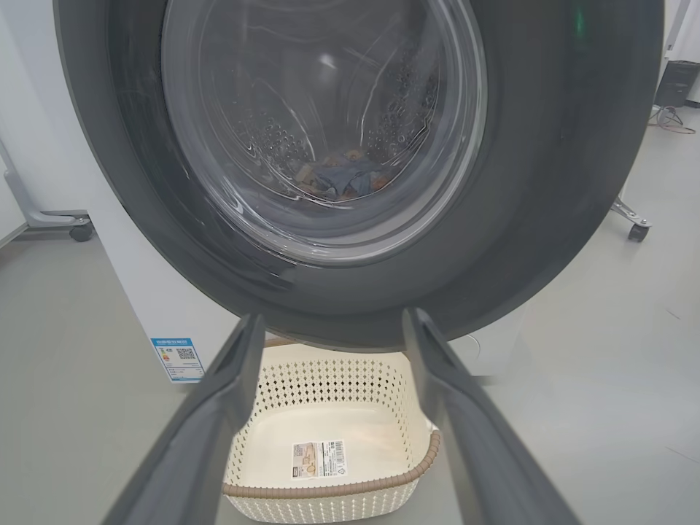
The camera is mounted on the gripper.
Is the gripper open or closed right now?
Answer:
The gripper is open, with a gap between its two fingers.
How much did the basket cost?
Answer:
I can't tell the basket's price from this photo.
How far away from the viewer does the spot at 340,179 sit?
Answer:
It's 421mm away.
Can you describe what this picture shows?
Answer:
A gripper with two dark fingers is in front of a white front-loading washing machine with a round dark-rimmed door, and an empty cream basket with a brown rim sits on the grey floor below.
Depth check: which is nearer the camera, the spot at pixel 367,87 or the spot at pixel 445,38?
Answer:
That's the spot at pixel 445,38.
